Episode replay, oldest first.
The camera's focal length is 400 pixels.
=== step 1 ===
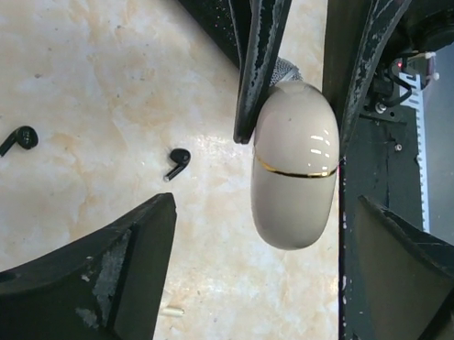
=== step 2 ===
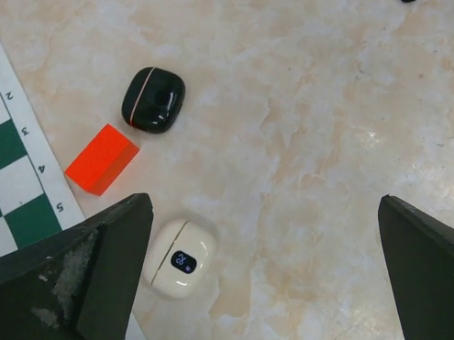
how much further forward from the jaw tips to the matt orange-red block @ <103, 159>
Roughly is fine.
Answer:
4 inches
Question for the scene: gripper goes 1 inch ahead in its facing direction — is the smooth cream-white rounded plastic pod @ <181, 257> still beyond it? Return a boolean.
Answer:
True
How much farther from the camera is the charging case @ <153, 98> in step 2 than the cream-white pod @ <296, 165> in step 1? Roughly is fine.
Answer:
9 inches
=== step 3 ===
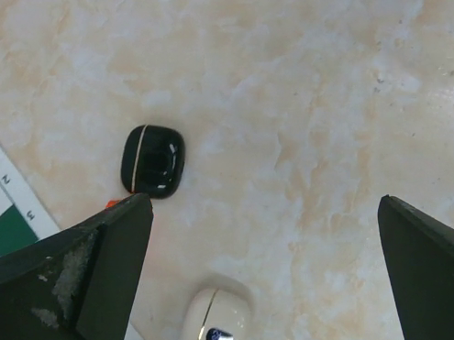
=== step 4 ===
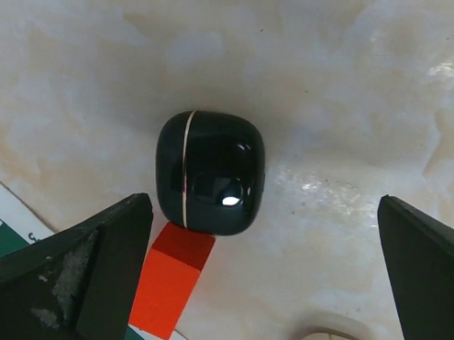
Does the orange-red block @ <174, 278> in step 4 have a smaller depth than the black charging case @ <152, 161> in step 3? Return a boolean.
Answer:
True
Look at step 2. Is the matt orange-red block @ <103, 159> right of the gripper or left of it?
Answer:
Left
